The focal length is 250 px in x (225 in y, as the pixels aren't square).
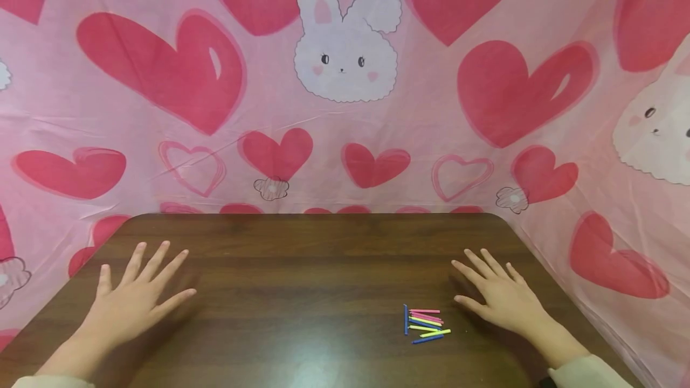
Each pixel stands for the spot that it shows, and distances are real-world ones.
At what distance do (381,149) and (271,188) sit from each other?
28.3 cm

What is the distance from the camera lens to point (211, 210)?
25.72 inches

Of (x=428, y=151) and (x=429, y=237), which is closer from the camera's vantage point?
(x=428, y=151)

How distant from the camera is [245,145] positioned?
0.525 meters

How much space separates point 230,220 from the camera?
0.645 m

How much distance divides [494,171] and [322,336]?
549mm

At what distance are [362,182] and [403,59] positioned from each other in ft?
0.995

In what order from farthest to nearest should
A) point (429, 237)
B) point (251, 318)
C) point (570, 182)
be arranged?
point (429, 237), point (570, 182), point (251, 318)

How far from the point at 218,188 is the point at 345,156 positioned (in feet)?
1.057

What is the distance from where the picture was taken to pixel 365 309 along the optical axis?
471 millimetres

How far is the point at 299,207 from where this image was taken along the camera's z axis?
0.672m

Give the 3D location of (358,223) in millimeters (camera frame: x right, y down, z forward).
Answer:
(34, 91, 660)

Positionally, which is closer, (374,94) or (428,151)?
(374,94)

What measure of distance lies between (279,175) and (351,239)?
0.800 ft

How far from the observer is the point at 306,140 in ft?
1.737

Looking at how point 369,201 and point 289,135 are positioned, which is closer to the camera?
point 289,135

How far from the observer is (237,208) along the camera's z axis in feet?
2.131

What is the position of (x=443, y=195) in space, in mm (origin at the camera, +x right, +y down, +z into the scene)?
(258, 7, 664)

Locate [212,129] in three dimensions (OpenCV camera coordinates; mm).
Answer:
(-265, -140, 498)

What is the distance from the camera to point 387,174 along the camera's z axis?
0.593 metres

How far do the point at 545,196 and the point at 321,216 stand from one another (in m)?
0.533

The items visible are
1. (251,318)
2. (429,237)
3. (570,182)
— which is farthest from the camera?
(429,237)

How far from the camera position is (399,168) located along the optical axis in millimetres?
584
